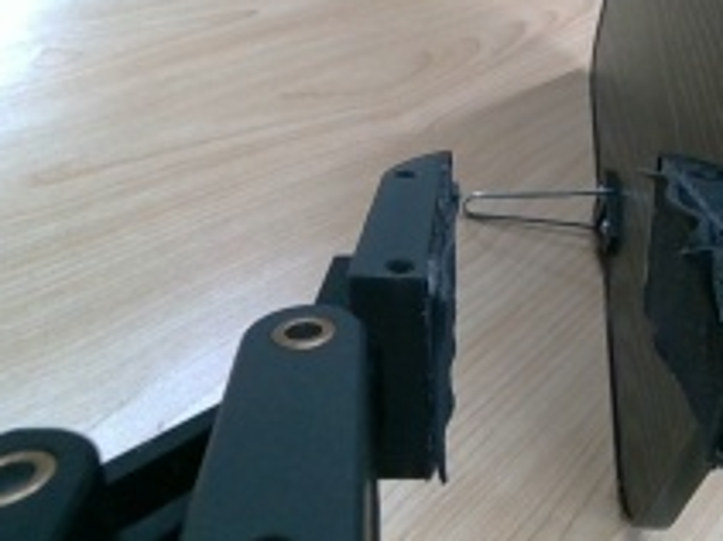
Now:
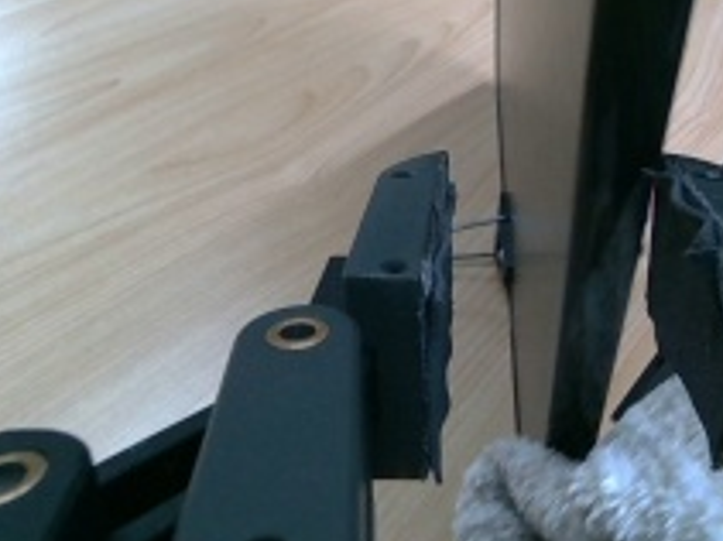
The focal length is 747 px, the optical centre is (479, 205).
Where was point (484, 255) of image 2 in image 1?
[581, 226]
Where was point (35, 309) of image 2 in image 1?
[177, 201]
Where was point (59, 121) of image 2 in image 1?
[202, 38]
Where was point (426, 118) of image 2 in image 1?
[531, 93]
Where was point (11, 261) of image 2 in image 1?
[157, 155]
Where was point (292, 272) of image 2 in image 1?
hidden
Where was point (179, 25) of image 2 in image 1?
out of view
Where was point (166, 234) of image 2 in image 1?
[294, 155]
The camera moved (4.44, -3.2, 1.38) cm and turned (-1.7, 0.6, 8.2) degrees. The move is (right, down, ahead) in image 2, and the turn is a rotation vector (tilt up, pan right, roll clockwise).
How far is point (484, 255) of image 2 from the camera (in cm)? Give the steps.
Match in image 1: (581, 226)
Lens distortion: small
With the camera's turn undone = (581, 226) rotated by (1.7, -0.6, -8.2) degrees = (573, 190)
Parallax in x = 573 − 484 = 89 px
Pixels from centre = 573 − 479 = 94 px
Depth = (focal length × move right − pixels from centre × move ahead) ÷ parallax = (747 × 4.44 − 94 × 1.38) ÷ 89 = (3316.68 − 129.72) ÷ 89 = 3186.96 ÷ 89 = 35.8 cm
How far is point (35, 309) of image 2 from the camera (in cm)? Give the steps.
Match in image 1: (177, 201)
Lens distortion: small
With the camera's turn undone = (177, 201) rotated by (1.7, -0.6, -8.2) degrees = (169, 223)
Parallax in x = 169 − 35 = 134 px
Pixels from centre = 169 − 479 = -310 px
Depth = (focal length × move right − pixels from centre × move ahead) ÷ parallax = (747 × 4.44 − (-310) × 1.38) ÷ 134 = (3316.68 − (-427.8)) ÷ 134 = 3744.48 ÷ 134 = 27.9 cm
